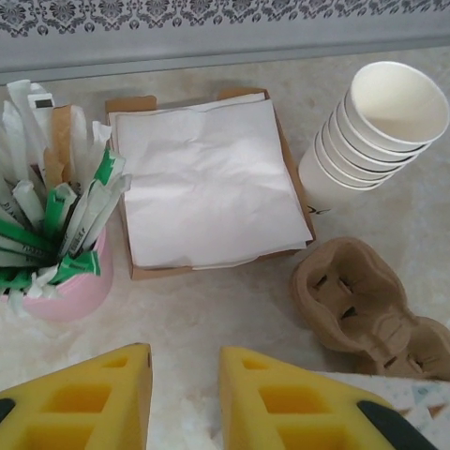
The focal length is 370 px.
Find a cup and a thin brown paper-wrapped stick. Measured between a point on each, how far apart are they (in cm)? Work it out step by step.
Cup: at (398, 110), depth ≈ 33.8 cm
Thin brown paper-wrapped stick: at (61, 114), depth ≈ 23.3 cm
Difference across the image ≈ 27.9 cm
Depth difference = 33.8 - 23.3 = 10.5 cm
Distance = √(difference across the image² + depth difference²) = √(27.9² + 10.5²) = 29.8 cm
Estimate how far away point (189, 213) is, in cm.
41.1
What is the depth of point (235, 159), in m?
0.437
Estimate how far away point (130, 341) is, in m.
0.400
